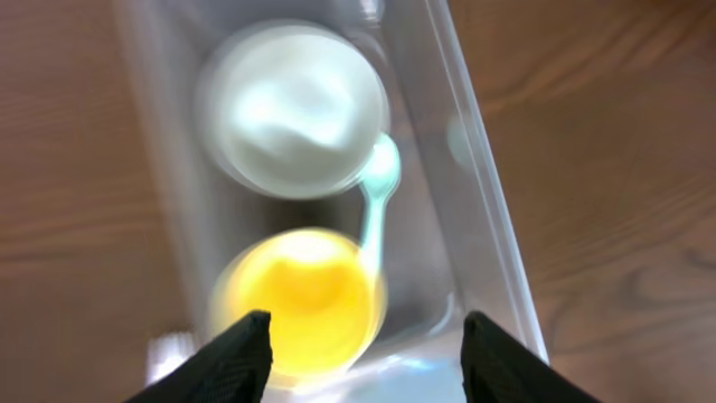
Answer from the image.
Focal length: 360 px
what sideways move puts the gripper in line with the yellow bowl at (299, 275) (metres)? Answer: left by 0.032 metres
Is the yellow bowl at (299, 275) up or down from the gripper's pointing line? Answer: down
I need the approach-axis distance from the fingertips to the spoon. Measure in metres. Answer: 0.216 metres
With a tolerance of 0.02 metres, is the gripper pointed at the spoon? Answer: nope
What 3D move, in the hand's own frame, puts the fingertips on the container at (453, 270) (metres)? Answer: right by 0.082 metres, down by 0.120 metres, forward by 0.187 metres
